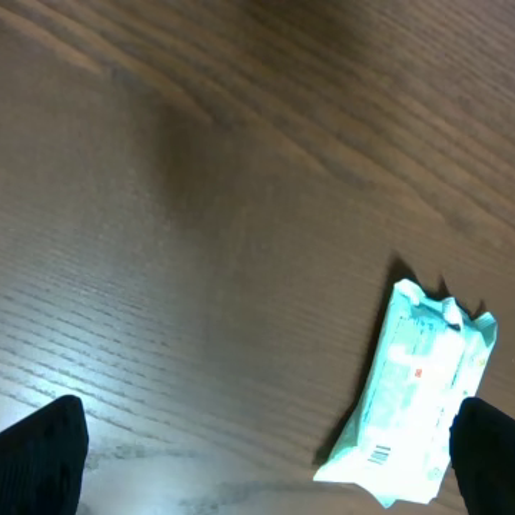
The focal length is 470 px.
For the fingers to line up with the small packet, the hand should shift 0.08 meters to the right.
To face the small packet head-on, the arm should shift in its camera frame down.
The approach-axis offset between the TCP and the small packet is 0.13 meters.
